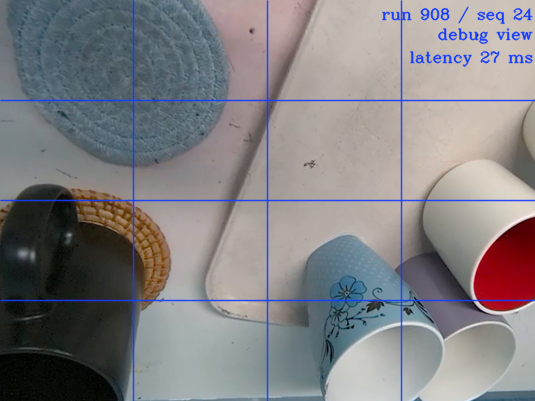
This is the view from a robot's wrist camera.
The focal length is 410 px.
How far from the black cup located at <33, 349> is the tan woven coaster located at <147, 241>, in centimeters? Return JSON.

{"answer_cm": 10.7}

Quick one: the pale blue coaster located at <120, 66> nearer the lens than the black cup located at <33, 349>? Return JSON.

{"answer": false}

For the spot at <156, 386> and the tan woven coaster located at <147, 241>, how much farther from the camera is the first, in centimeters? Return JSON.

{"answer_cm": 7.7}

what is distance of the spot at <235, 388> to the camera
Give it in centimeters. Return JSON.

{"answer_cm": 39.5}

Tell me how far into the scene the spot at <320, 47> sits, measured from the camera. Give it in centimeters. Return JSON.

{"answer_cm": 25.0}

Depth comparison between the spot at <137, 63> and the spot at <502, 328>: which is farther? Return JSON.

{"answer": "spot at <502, 328>"}

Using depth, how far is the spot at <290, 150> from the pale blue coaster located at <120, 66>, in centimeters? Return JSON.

{"answer_cm": 10.8}

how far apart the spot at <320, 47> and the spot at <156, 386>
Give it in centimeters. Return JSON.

{"answer_cm": 29.7}

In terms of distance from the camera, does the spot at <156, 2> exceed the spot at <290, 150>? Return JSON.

{"answer": false}

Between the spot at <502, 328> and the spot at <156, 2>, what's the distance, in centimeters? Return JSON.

{"answer_cm": 31.2}

